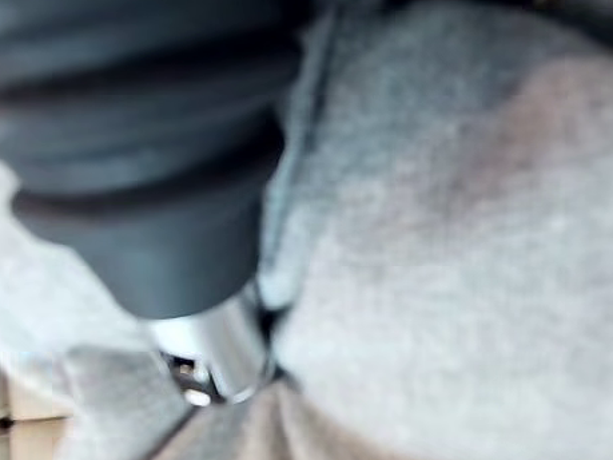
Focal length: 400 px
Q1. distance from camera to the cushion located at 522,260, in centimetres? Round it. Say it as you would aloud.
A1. Seven centimetres.

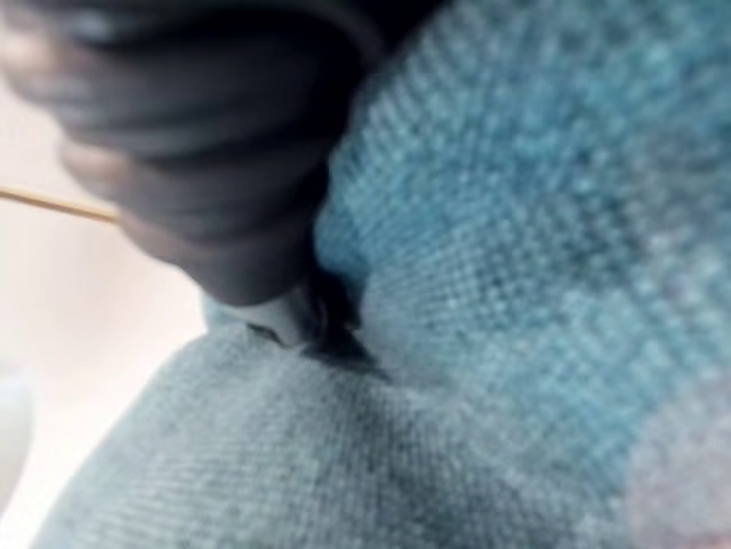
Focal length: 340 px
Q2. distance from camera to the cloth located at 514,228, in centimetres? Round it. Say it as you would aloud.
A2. Six centimetres.

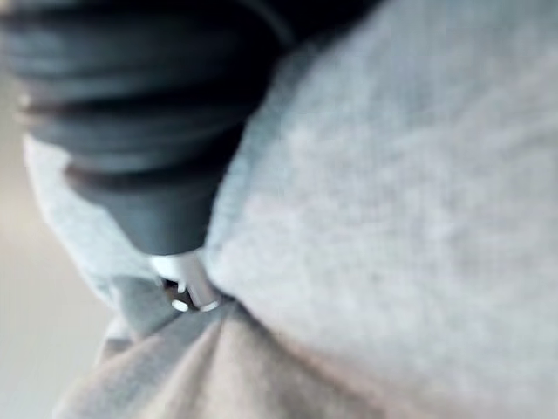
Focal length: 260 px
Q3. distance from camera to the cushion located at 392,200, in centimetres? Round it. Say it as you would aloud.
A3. Six centimetres.

